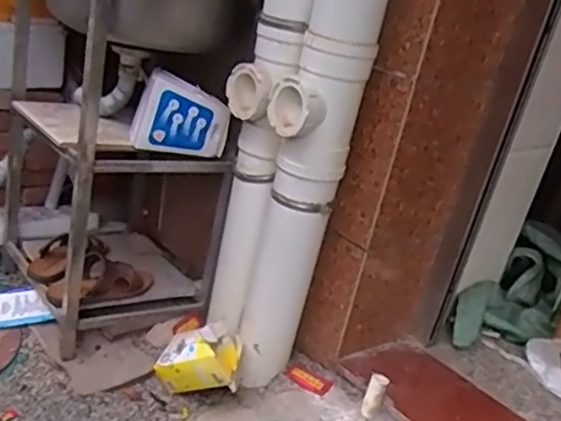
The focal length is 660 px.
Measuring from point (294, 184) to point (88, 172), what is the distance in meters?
0.376

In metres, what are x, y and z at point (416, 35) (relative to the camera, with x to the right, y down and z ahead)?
(0.205, -0.266, 1.076)

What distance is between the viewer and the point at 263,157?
1.187 meters

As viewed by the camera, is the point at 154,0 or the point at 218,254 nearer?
the point at 154,0

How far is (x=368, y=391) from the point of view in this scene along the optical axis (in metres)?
1.172

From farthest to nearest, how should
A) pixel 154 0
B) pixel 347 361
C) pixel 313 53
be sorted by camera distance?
pixel 347 361, pixel 154 0, pixel 313 53

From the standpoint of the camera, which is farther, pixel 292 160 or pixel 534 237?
pixel 534 237

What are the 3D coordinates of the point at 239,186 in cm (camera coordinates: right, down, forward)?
(-8.0, -4.4, 125.4)

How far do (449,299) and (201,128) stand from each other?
614 mm

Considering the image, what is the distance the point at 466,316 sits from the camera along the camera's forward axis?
1.424 metres

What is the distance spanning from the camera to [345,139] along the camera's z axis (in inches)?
43.59

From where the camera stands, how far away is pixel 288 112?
3.503 feet

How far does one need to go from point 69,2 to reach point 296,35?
54.9cm

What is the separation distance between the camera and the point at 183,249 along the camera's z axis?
1.717 metres

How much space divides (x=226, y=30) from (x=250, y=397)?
2.330 feet

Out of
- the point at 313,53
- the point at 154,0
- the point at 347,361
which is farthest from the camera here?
the point at 347,361

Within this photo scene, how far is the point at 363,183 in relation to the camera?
3.842ft

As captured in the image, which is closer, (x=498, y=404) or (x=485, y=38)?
(x=485, y=38)

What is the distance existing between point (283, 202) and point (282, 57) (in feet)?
0.786

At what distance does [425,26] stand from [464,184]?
0.343 meters

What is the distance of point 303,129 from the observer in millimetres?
1054

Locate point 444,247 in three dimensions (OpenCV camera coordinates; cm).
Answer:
(32.1, 7.6, 133.3)

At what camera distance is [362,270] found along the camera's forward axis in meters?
1.206
